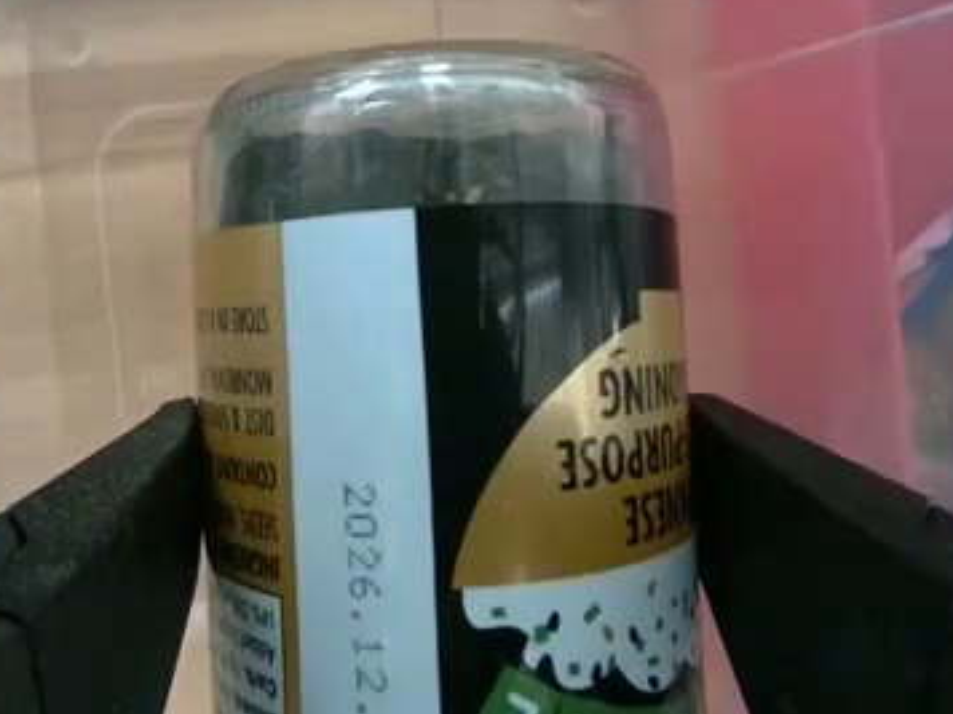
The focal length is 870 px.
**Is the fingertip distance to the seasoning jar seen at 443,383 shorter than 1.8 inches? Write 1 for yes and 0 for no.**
1

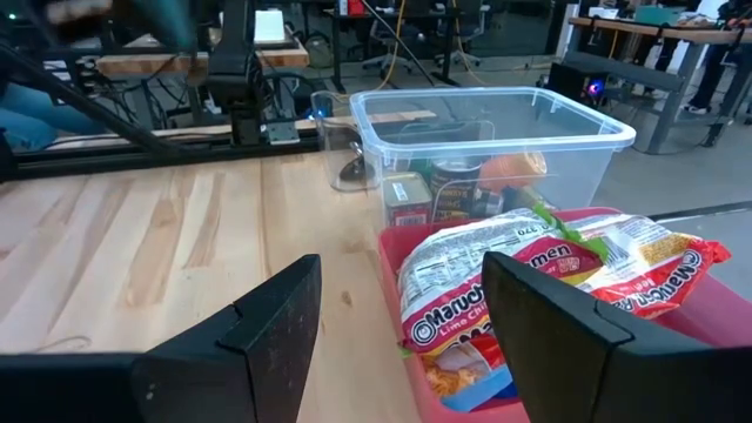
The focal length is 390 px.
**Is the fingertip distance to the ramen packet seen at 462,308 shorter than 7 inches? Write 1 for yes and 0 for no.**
1

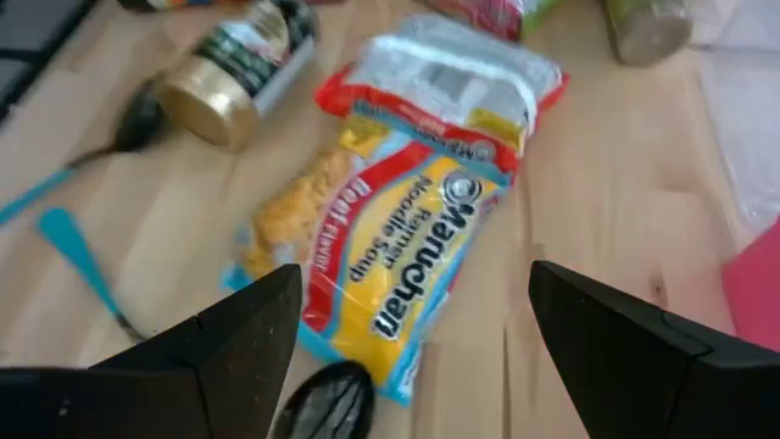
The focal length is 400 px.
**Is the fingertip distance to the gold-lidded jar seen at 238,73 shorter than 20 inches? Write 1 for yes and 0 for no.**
1

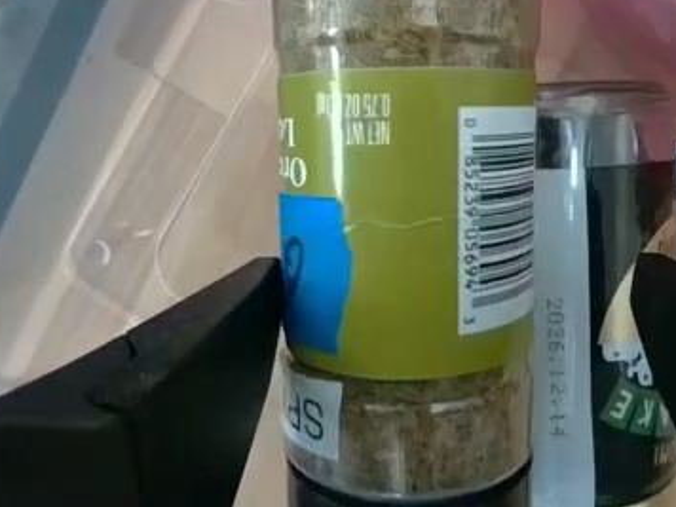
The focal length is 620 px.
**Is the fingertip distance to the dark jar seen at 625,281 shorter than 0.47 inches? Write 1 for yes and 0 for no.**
0

